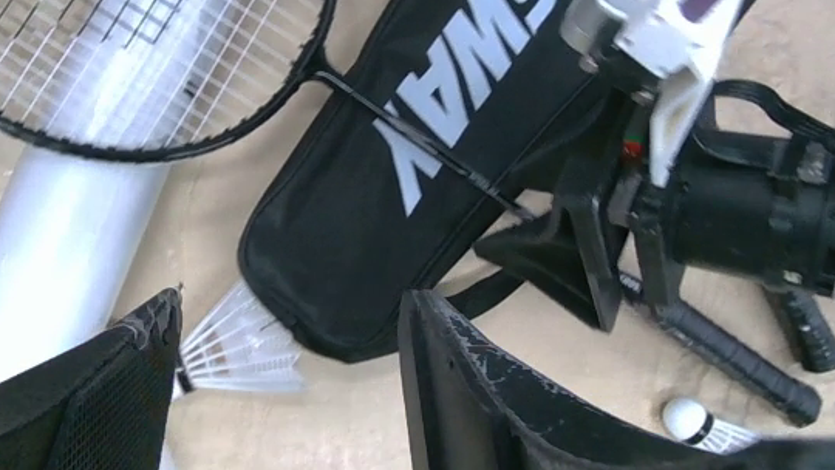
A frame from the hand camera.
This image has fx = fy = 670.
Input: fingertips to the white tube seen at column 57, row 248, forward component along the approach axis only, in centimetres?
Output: 9.5 centimetres
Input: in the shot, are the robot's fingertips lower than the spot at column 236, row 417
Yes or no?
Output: no
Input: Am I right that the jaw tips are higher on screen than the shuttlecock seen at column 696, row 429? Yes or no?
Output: yes
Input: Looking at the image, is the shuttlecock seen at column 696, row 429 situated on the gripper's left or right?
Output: right
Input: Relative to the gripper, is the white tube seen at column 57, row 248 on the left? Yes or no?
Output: yes
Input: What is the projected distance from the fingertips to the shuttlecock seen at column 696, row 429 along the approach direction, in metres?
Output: 0.099 metres
